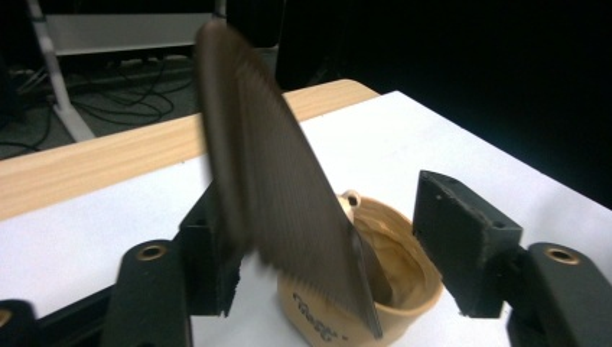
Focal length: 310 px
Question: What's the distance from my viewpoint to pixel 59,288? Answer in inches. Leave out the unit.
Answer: 7.6

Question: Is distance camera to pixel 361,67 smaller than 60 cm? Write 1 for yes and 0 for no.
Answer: 0

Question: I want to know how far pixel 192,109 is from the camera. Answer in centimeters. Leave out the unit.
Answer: 157.8

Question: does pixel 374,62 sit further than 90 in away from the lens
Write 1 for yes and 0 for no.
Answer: 0

